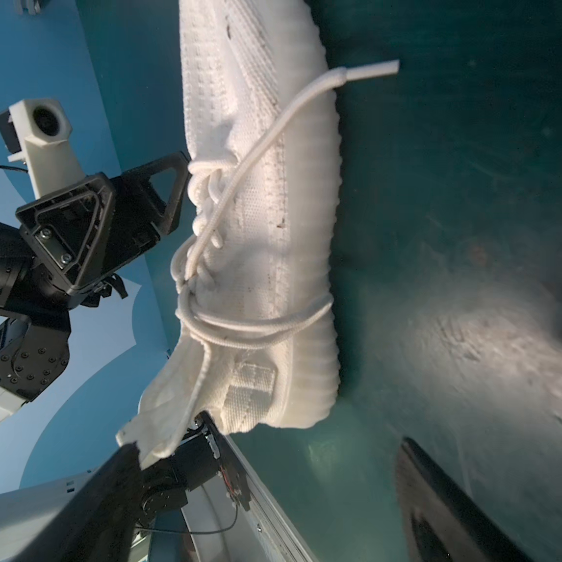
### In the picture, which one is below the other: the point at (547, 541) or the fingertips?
The point at (547, 541).

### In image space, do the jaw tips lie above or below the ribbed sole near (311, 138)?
Below.

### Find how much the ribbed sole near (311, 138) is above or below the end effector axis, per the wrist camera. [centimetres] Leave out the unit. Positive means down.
-7.2

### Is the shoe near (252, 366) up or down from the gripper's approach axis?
down

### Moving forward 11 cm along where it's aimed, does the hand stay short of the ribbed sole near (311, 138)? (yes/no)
No.

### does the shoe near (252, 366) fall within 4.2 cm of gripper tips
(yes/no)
No.

